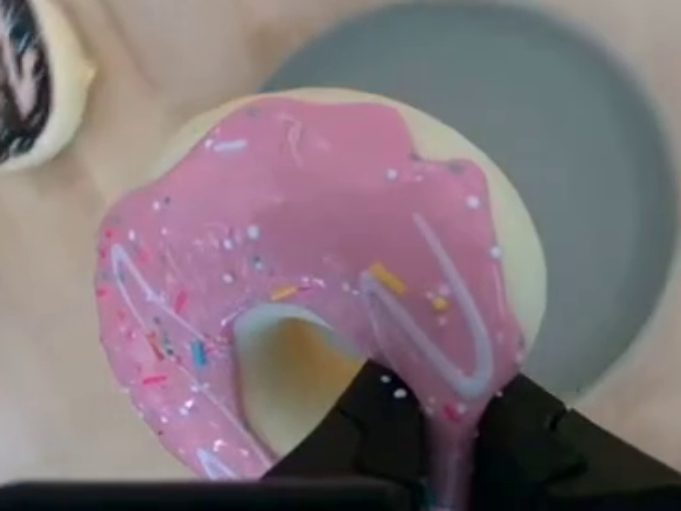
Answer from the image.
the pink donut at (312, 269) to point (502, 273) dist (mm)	28
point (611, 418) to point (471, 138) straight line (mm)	169
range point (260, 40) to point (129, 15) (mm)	56
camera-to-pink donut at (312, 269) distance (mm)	90
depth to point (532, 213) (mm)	267
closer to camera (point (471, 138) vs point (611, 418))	point (471, 138)
